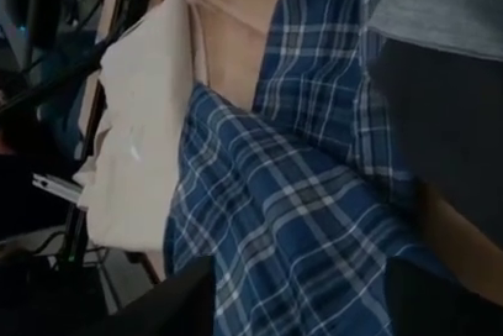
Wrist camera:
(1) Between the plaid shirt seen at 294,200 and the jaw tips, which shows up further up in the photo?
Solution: In the photo, the plaid shirt seen at 294,200 appears further up.
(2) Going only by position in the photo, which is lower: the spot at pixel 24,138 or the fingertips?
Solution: The fingertips are lower in the photo.
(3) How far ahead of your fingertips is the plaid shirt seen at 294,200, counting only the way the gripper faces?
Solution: 5.7in ahead.
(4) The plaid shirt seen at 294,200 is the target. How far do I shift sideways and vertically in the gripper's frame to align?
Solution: You'd move 0.3in right and 1.3in down.
